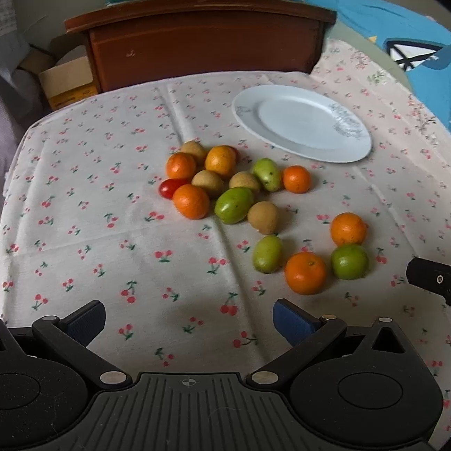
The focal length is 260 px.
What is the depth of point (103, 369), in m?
0.064
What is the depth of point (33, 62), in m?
0.435
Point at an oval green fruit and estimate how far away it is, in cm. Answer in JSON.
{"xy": [267, 254], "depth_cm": 18.4}
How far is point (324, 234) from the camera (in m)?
0.211
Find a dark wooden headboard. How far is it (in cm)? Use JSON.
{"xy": [200, 45], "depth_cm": 35.8}
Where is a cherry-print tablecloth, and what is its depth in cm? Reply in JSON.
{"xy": [106, 194], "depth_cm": 25.6}
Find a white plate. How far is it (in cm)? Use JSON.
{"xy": [304, 125], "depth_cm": 30.7}
